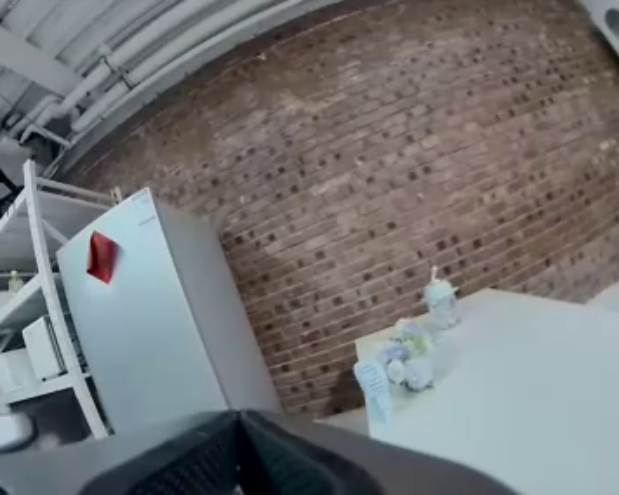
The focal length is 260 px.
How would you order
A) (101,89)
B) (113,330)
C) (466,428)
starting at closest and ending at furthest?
(466,428) → (113,330) → (101,89)

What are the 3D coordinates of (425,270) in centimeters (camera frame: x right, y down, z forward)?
(55.2, 9.8, 125.4)

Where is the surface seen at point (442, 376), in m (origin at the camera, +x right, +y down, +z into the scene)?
(0.319, 0.283, 0.559)

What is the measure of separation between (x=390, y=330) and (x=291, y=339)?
1.574ft

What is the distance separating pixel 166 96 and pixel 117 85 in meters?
0.330

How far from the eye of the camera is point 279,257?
130.8 cm

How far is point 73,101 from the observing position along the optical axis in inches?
40.99

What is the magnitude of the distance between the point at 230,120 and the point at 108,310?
1.195m

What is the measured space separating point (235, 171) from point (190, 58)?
2.489 feet

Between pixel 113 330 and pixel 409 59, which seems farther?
pixel 409 59

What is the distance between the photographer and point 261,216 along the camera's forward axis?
1.333 meters

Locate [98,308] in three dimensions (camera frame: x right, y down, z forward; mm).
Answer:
(-722, 201, 700)

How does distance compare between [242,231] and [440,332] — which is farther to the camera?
[242,231]

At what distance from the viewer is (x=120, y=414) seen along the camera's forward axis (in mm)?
662

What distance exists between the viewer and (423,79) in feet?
4.380

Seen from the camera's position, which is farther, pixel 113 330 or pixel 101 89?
pixel 101 89

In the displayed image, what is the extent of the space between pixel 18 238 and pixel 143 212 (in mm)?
1050

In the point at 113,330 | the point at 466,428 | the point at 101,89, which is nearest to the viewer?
the point at 466,428

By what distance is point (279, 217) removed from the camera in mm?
1326

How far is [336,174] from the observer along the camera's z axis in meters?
1.323

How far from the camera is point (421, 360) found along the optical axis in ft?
1.746

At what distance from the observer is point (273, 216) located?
1329 mm

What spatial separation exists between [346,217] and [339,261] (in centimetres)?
21.2
